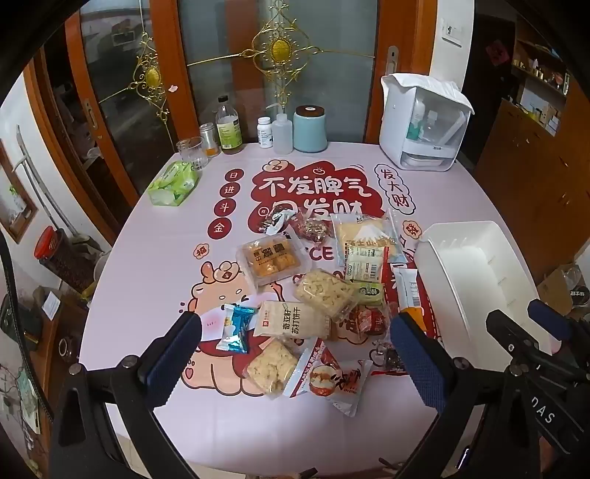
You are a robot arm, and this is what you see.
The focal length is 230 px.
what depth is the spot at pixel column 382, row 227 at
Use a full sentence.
The distance between the lens and the spot at pixel column 382, row 227 is 44.5 centimeters.
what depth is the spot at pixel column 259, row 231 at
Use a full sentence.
The distance between the lens and the spot at pixel column 259, row 231 is 47.9 centimeters.
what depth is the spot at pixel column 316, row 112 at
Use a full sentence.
The distance between the lens and the spot at pixel column 316, row 112 is 58.3 centimeters.
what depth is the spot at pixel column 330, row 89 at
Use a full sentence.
The distance between the lens and the spot at pixel column 330, row 89 is 60.6 centimeters.
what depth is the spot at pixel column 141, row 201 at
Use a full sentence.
The distance between the lens and the spot at pixel column 141, row 201 is 56.5 centimeters.
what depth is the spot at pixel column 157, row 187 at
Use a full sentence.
The distance between the lens and the spot at pixel column 157, row 187 is 50.0 centimeters.
